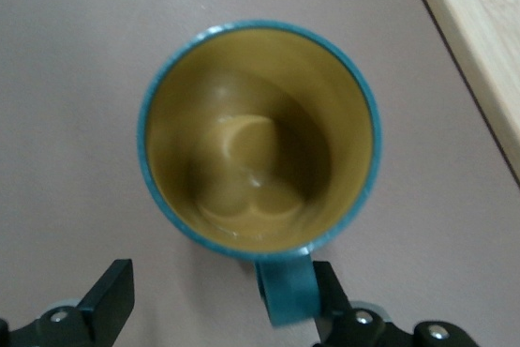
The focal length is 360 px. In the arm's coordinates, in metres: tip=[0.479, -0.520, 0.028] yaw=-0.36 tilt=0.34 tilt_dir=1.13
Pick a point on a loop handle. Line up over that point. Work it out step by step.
Loop handle: at (284, 290)
Spot straight below the gripper: (224, 278)
Gap right in the picture ≈ 0.023 m
Gap up in the picture ≈ 0.003 m
Picture right, in the arm's axes = (cos(yaw), sin(yaw)) = (cos(-0.36), sin(-0.36)) = (0.936, -0.352)
Picture up, in the arm's axes = (-sin(yaw), cos(yaw)) = (0.352, 0.936)
Move = gap right × picture right + gap up × picture up = 0.023 × (0.936, -0.352) + 0.003 × (0.352, 0.936) = (0.023, -0.005) m
New position = tip + move = (0.479, -0.520) + (0.023, -0.005) = (0.502, -0.525) m
Distance to move = √(0.023² + (-0.005)²) = 0.024 m
Lined up already (within 0.02 m)? 0.024 ≥ 0.02, so no
